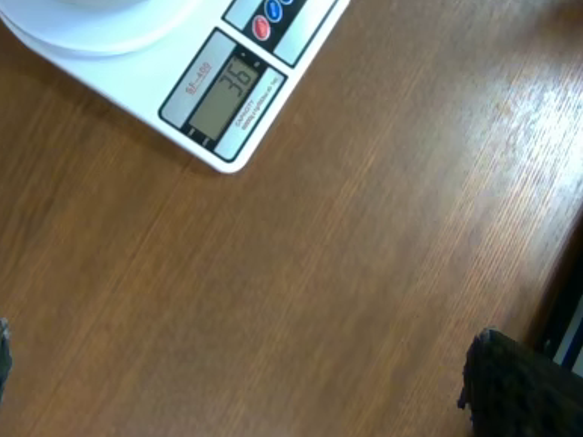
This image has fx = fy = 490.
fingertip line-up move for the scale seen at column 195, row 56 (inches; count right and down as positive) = -1.2, -0.2
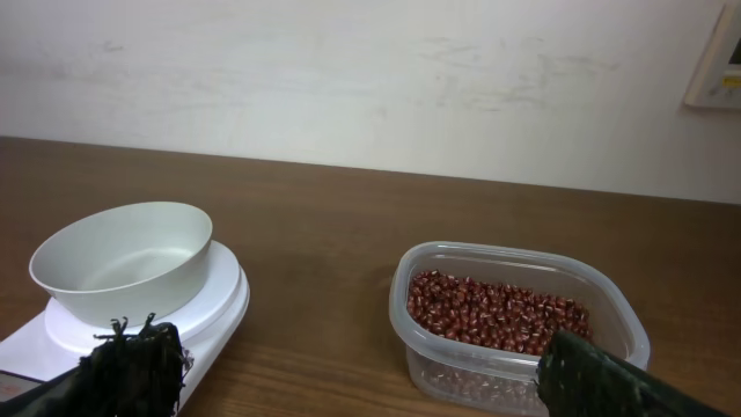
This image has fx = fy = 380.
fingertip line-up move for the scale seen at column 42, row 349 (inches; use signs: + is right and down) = -9.3, +5.3
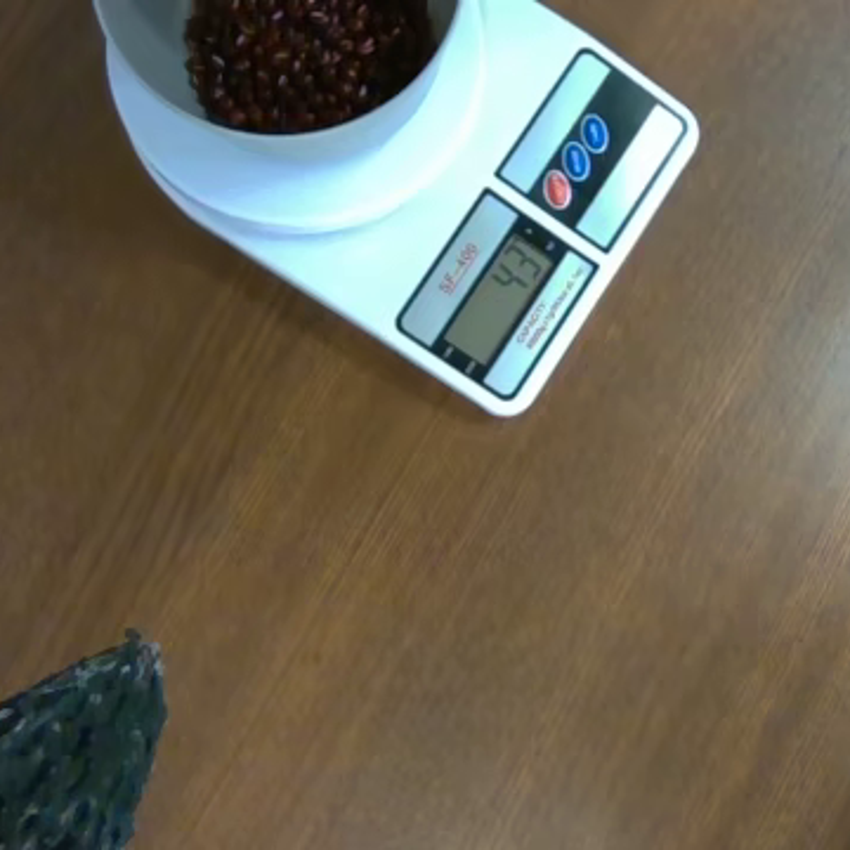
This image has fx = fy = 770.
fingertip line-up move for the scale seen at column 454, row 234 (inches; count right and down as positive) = -1.2, -0.2
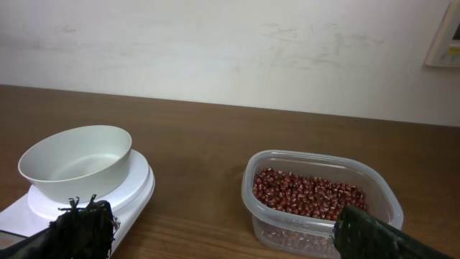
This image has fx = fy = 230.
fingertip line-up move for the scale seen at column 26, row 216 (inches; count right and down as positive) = -9.3, +5.2
